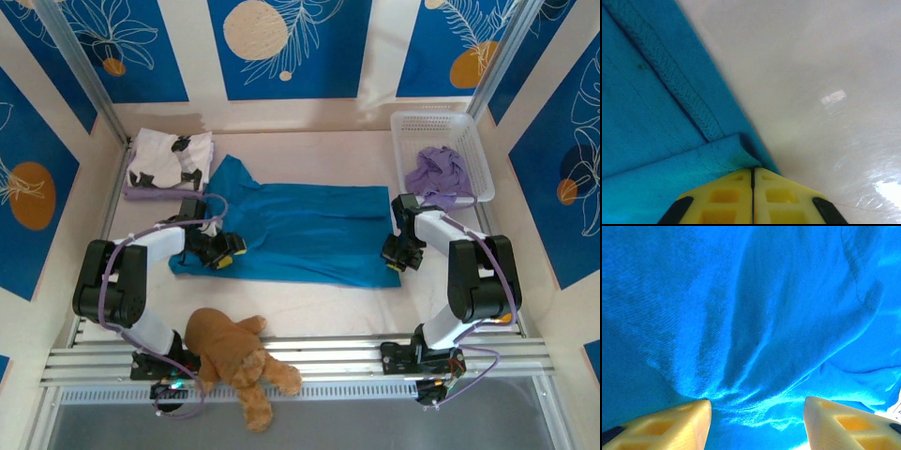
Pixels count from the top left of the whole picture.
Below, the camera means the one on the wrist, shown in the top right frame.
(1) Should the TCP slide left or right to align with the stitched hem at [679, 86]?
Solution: left
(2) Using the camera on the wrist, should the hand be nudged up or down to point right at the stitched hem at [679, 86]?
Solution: up
